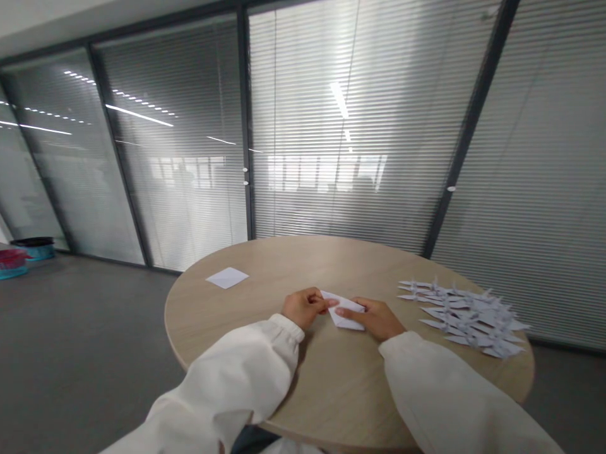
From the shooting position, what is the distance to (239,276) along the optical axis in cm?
57.7

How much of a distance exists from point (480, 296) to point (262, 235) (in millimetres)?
1156

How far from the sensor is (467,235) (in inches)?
43.24

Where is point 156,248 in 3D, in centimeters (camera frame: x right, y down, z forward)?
(-150.3, 29.5, 197.2)

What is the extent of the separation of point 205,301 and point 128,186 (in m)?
1.850

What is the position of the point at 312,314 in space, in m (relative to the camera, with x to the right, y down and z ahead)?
(0.016, 0.199, 0.347)

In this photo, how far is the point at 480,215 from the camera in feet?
3.506

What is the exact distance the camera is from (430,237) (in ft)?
3.862

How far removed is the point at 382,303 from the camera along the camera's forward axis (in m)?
0.364

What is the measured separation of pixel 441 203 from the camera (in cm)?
108.1

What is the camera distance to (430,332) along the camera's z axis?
399mm

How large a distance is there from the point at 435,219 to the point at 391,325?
0.997 meters

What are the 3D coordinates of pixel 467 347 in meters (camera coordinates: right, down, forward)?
(0.285, 0.278, 0.369)

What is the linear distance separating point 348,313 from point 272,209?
43.00 inches

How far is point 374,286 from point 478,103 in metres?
1.120

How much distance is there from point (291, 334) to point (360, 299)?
6.02 inches

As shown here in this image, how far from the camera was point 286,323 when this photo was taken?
31.4 centimetres

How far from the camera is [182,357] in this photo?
1.037 feet
